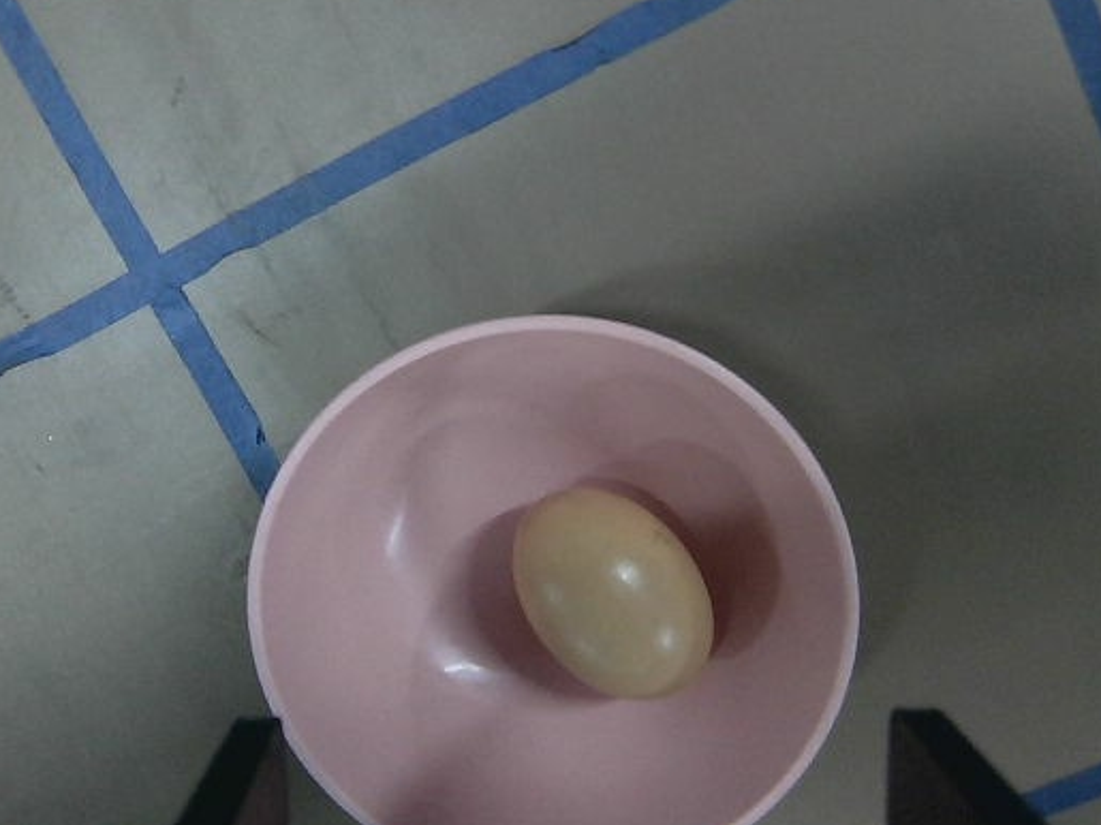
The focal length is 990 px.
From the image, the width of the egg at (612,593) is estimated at 4 cm.
